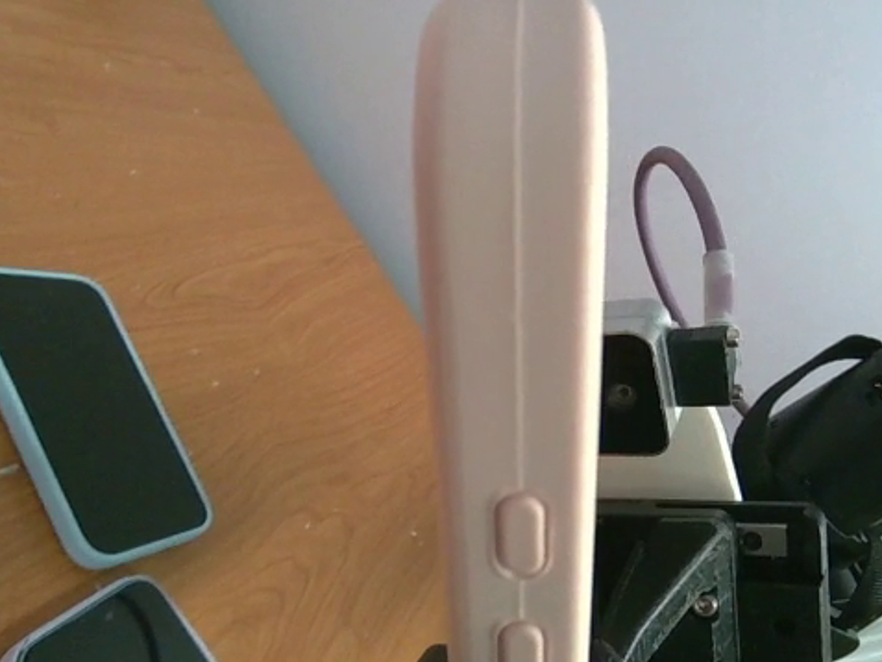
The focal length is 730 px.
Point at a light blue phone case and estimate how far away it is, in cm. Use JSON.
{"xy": [4, 392], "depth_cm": 31.1}
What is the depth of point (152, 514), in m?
0.342
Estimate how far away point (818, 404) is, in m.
0.275
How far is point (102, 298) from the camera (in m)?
0.379
